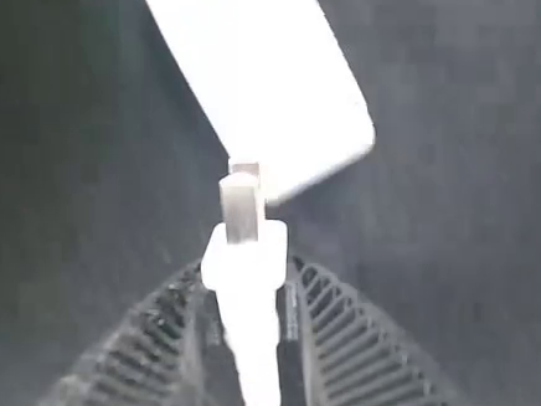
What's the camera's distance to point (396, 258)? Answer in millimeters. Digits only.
142
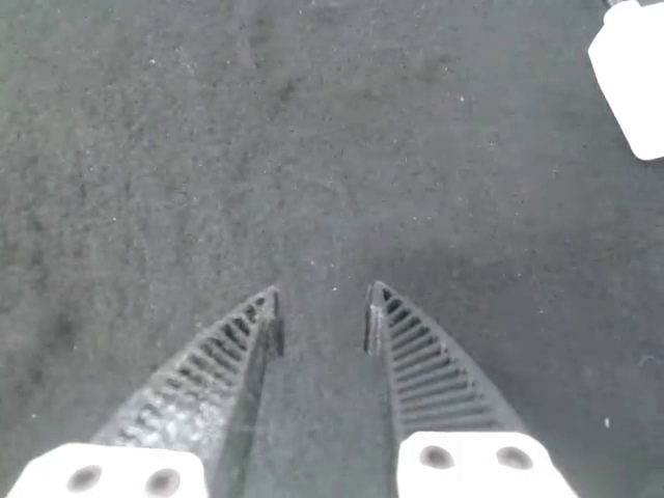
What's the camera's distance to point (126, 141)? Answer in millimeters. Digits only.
184
